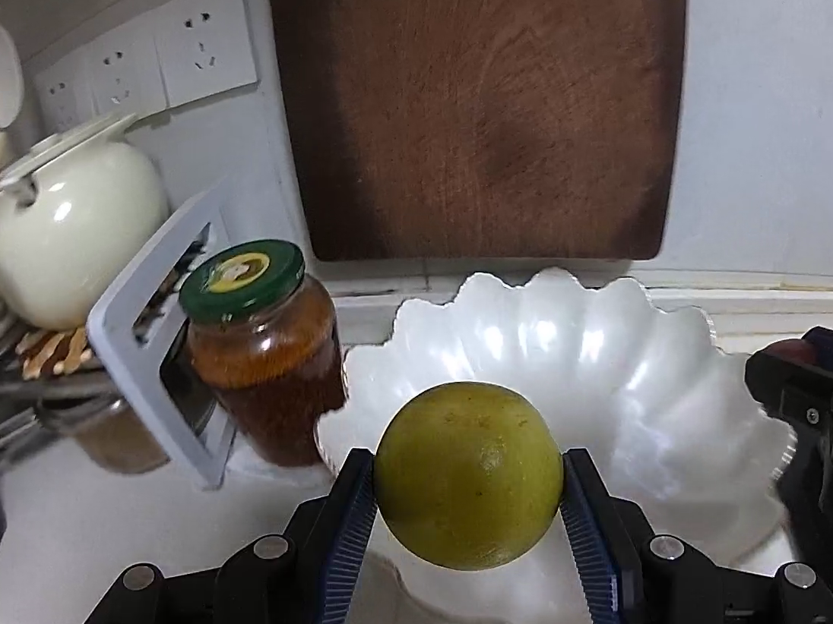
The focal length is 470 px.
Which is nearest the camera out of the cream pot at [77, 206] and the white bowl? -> The cream pot, I think.
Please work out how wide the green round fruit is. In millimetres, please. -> Roughly 42 mm.
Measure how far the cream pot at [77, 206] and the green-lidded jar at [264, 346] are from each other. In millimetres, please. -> Roughly 164 mm in a straight line.
